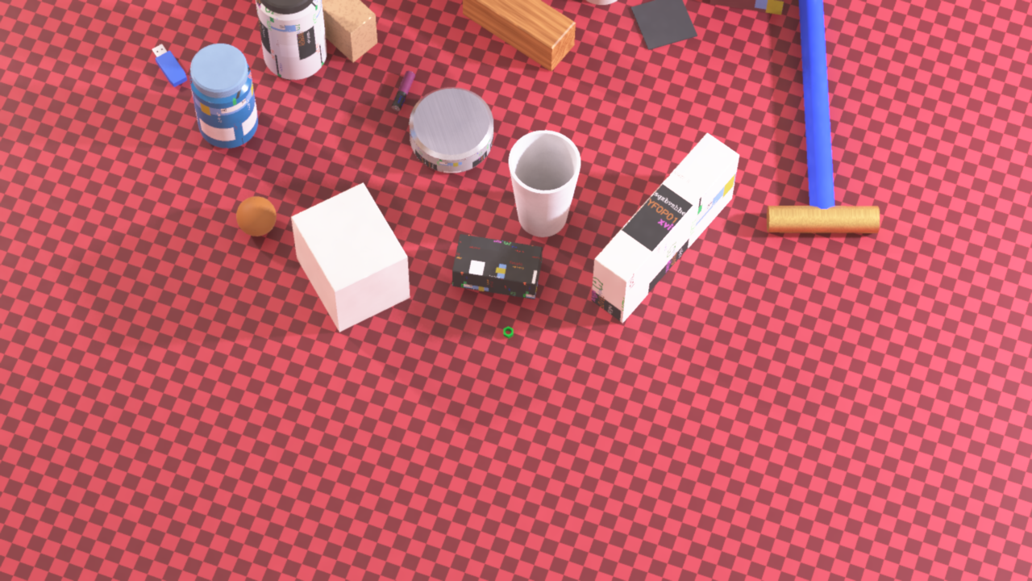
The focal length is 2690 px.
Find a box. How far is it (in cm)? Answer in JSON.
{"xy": [497, 266], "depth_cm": 263.9}
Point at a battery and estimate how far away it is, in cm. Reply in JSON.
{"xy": [403, 90], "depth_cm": 275.4}
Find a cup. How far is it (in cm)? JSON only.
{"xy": [543, 181], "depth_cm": 268.8}
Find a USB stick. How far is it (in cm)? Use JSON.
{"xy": [169, 65], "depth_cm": 276.7}
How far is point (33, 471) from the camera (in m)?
2.576
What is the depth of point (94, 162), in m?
2.725
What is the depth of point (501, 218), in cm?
270.2
